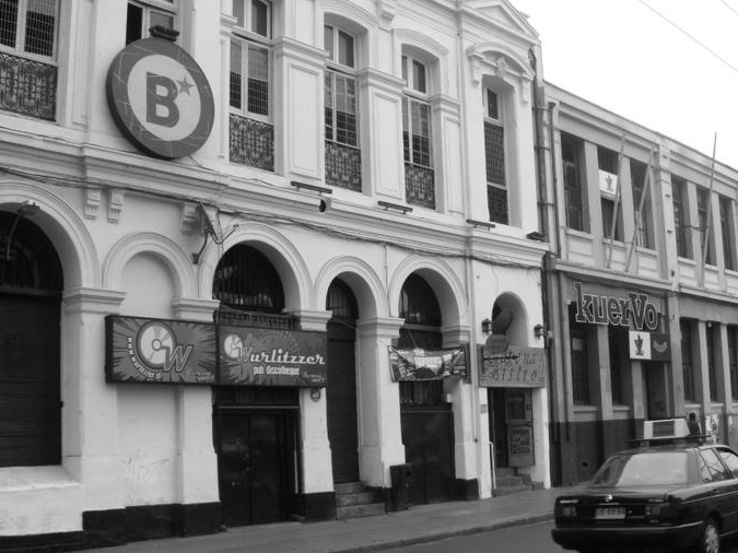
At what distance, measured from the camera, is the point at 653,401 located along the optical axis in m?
26.8

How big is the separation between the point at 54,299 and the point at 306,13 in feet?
25.2

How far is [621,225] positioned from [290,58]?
1317 cm

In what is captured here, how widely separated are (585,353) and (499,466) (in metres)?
4.64

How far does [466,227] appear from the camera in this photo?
801 inches

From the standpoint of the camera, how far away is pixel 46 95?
1400 cm

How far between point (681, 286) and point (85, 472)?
20793 mm

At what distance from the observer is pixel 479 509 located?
17.8 m

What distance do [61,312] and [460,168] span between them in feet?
33.3

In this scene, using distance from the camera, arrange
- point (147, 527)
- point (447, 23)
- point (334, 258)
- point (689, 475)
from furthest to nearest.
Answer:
1. point (447, 23)
2. point (334, 258)
3. point (147, 527)
4. point (689, 475)

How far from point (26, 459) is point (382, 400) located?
7.04m

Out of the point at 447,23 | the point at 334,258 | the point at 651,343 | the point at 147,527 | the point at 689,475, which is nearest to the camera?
the point at 689,475

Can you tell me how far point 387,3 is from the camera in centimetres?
1949

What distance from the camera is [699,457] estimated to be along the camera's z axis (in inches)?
440

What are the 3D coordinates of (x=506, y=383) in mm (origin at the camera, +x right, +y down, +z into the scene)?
(3161, 2446, 20492)

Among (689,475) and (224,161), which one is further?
(224,161)

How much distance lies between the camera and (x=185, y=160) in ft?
50.0

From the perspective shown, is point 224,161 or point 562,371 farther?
point 562,371

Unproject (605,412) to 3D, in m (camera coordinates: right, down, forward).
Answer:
(6.35, 3.66, 23.95)

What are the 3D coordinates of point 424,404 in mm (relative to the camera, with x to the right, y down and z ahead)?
(1209, 2785, 19387)

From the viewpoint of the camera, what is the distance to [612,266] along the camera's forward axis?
84.2 feet

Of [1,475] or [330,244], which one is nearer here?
[1,475]

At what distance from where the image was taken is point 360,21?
18.9m
